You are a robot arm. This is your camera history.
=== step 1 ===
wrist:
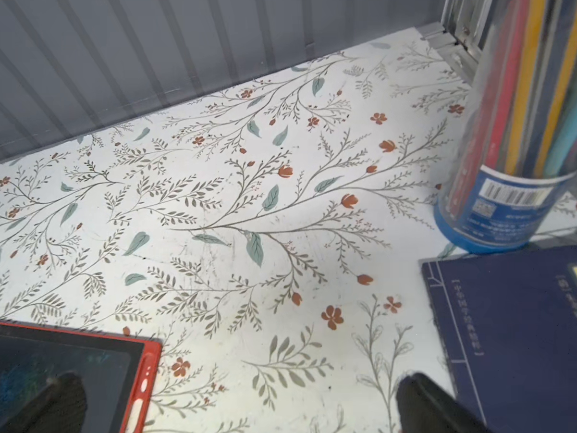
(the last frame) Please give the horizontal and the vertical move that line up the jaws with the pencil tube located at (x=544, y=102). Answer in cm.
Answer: Right: 14.3cm / up: 6.0cm.
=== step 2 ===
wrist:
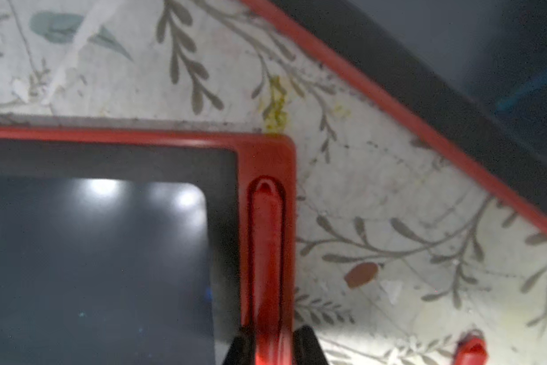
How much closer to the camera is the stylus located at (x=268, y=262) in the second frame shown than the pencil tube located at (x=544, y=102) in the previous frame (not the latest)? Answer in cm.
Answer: 7.1cm.
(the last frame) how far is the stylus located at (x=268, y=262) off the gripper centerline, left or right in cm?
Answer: Left: 0.4cm.
